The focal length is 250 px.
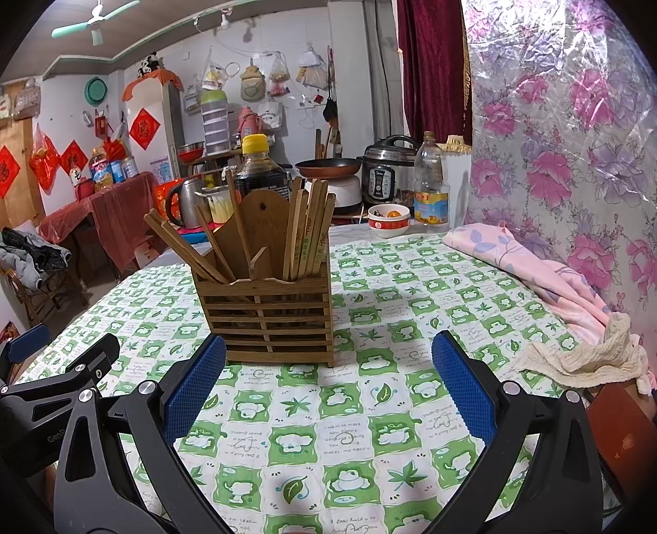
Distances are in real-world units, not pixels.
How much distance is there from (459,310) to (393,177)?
0.615m

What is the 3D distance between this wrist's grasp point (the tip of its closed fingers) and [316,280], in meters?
0.110

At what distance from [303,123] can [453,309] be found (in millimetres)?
2279

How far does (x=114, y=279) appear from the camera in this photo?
1.554 metres

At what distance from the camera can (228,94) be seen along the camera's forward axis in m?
1.884

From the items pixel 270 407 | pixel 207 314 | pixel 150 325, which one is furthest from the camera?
pixel 150 325

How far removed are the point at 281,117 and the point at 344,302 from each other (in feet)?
7.217

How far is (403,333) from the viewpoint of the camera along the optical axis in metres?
0.312

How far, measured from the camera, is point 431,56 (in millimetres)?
644

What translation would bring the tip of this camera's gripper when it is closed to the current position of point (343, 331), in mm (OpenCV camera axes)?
(19, 55, 200)

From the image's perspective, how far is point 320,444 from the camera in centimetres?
18.3

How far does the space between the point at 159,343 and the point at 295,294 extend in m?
0.256

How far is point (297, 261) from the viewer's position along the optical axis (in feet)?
0.723

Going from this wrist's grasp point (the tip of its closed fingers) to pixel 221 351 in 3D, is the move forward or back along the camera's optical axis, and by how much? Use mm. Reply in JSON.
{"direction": "back", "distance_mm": 33}

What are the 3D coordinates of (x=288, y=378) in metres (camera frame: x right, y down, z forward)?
(-0.045, 0.130, 0.263)

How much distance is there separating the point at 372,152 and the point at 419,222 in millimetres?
368

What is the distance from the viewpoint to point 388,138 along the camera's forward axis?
879 millimetres

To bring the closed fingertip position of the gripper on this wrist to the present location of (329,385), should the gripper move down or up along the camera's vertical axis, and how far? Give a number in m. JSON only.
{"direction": "down", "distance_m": 0.095}

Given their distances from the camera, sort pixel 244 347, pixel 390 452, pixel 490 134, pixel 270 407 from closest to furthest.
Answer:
1. pixel 390 452
2. pixel 270 407
3. pixel 244 347
4. pixel 490 134

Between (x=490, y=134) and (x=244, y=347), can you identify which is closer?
(x=244, y=347)

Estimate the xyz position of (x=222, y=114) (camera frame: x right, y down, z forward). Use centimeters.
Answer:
(-90.4, -126.1, 173.7)

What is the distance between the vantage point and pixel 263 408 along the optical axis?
22.3 centimetres

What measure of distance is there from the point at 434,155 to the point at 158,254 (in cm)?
221.1

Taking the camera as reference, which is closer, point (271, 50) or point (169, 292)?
point (169, 292)

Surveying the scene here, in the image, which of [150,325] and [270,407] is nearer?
[270,407]

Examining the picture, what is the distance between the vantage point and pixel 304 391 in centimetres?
24.4

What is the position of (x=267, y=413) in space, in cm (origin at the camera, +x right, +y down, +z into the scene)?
(-6.2, 15.1, 21.8)
